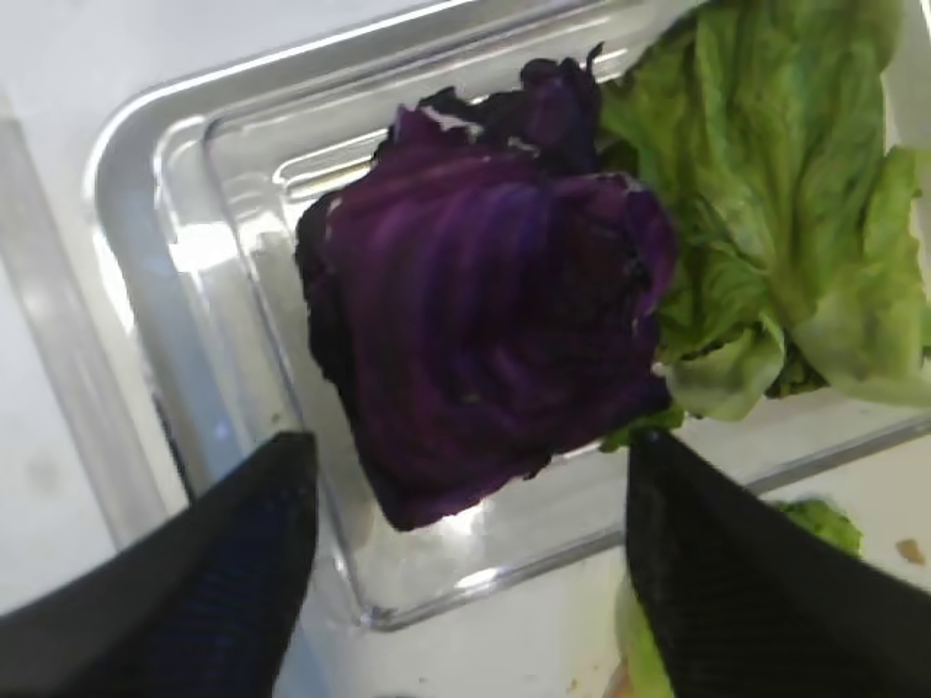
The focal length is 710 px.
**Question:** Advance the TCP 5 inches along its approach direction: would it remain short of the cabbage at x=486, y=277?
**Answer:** No

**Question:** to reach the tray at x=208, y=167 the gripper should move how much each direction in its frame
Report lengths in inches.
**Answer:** Left: 3.1 inches, up: 1.3 inches, forward: 4.6 inches

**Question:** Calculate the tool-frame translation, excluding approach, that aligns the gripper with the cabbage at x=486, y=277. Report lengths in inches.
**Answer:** Right: 0.2 inches, up: 0.5 inches

